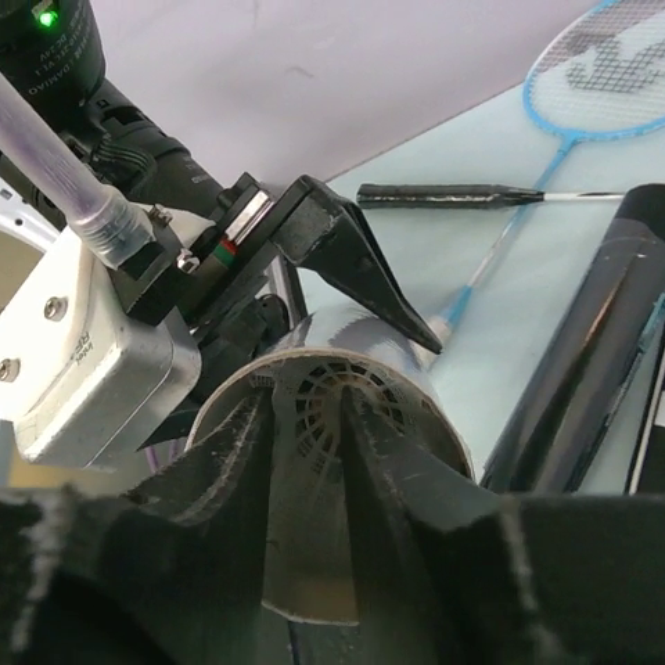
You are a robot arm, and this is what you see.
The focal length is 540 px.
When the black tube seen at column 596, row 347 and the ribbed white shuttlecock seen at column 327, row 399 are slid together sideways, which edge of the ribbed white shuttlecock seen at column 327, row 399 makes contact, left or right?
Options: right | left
right
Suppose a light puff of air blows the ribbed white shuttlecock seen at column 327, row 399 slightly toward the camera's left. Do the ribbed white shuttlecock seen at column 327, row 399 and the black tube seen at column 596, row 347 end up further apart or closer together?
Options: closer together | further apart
further apart
